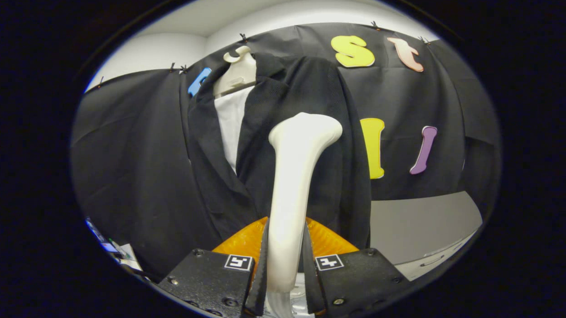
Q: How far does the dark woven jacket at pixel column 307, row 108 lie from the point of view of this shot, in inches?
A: about 8.8 in
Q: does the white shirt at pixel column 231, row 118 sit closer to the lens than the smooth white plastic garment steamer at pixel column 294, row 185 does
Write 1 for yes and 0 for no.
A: 0
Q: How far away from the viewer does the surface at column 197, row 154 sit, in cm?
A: about 30.8 cm
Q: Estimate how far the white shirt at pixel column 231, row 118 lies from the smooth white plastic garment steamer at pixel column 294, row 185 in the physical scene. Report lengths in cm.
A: about 22.3 cm
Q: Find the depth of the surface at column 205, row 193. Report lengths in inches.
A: about 13.1 in
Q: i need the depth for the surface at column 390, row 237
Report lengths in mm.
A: about 247 mm
